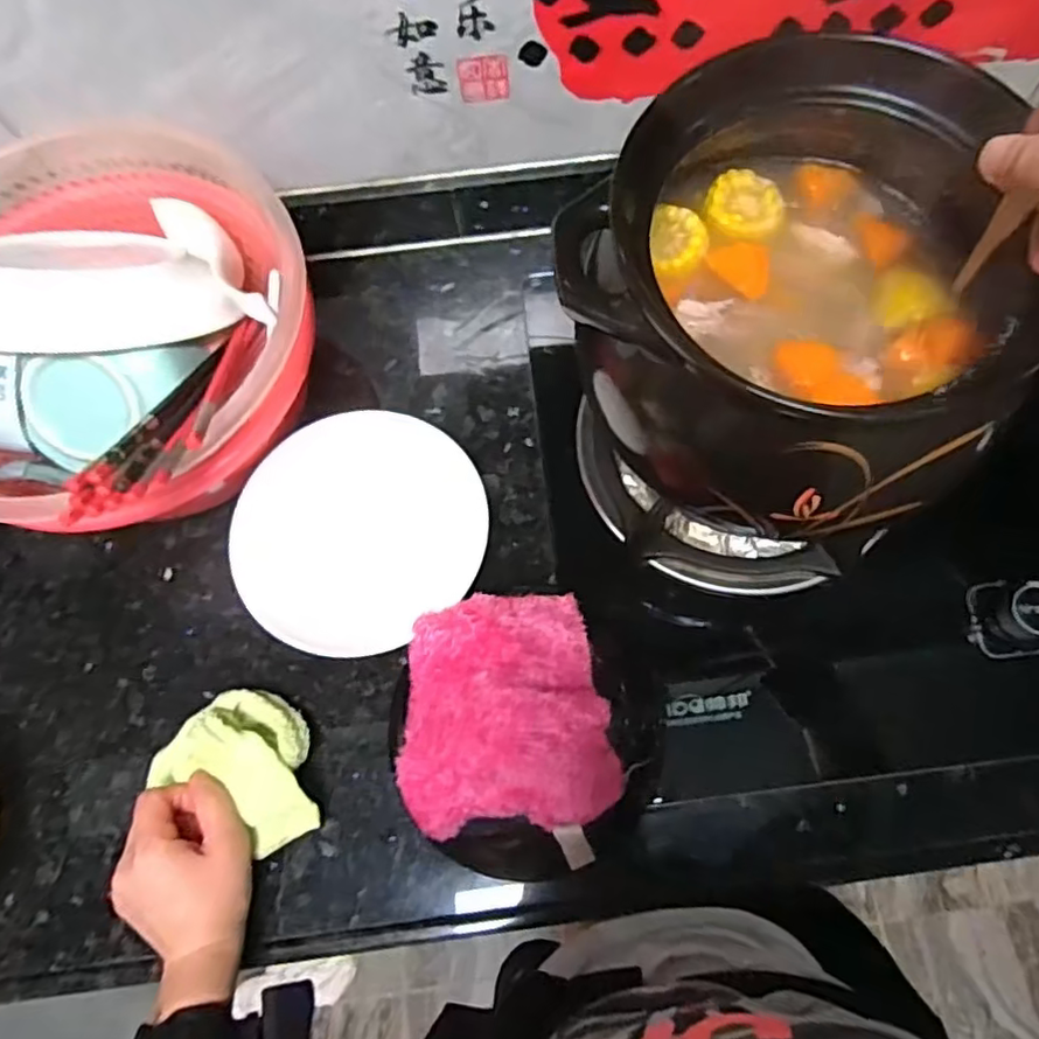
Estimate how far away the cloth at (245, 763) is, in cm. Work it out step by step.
Opposite edges: (176, 732), (320, 826)
Real span ≈ 11.5 cm
Span in the image = sqrt((320 - 176)^2 + (826 - 732)^2) = 172 px
Focal length ≈ 700 px
Distance = focal length * real span / span in the image = 700 * 11.5 / 172 = 46.8 cm
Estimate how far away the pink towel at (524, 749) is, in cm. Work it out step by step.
Opposite edges: (571, 596), (572, 870)
Real span ≈ 16.4 cm
Span in the image = sqrt((572 - 571)^2 + (870 - 596)^2) = 274 px
Distance = focal length * real span / span in the image = 700 * 16.4 / 274 = 41.9 cm
